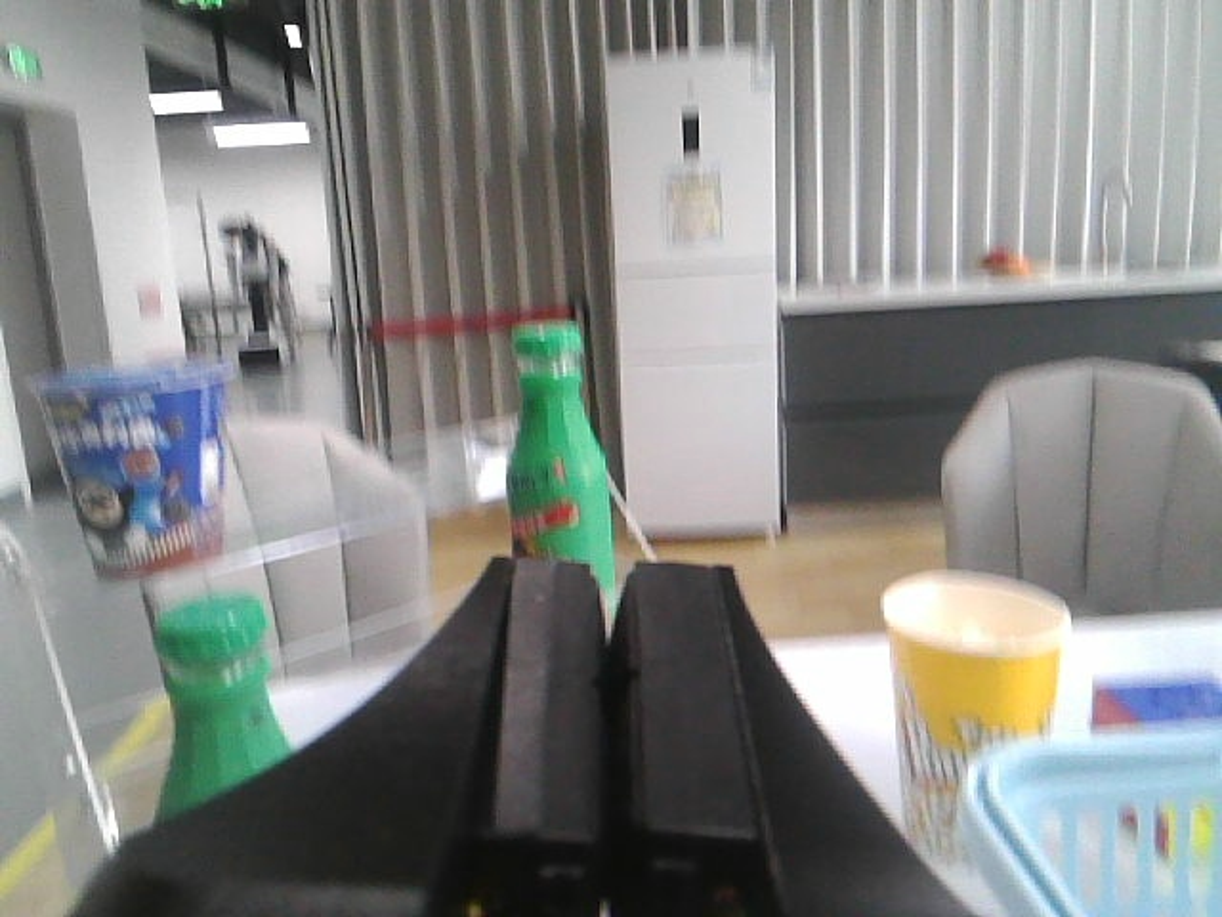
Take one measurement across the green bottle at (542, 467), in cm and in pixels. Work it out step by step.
Real size ≈ 6.1 cm
Opposite edges: (508, 470), (605, 462)
Size in pixels = √((605 − 508)² + (470 − 462)²) = 97 px
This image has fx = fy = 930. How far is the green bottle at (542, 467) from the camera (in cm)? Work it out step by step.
Distance from the camera = focal length × real size / size in pixels = 930 × 6.1 / 97 = 58.5 cm
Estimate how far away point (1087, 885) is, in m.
0.467
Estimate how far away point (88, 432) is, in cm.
46.6
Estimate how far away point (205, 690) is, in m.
0.382
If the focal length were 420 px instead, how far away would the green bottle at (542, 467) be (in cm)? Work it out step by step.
Distance from the camera = focal length × real size / size in pixels = 420 × 6.1 / 97 = 26.4 cm
